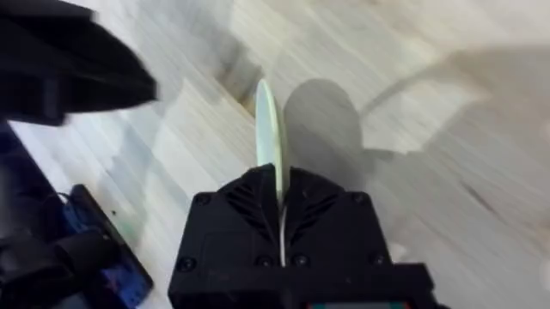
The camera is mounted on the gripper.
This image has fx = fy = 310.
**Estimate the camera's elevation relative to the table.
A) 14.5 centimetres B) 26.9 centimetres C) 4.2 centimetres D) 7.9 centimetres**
B) 26.9 centimetres

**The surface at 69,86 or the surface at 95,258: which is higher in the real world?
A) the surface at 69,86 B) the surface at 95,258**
A) the surface at 69,86

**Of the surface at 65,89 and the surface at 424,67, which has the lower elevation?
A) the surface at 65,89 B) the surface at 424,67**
B) the surface at 424,67

